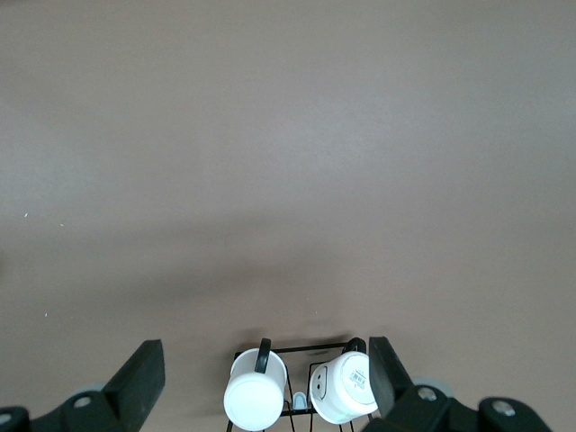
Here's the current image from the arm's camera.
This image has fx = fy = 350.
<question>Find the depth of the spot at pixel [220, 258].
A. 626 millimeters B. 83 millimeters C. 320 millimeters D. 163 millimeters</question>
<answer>A.</answer>
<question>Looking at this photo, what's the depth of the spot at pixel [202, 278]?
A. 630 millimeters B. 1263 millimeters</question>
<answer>A.</answer>
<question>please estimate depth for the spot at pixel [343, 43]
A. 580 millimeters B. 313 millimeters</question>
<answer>A.</answer>
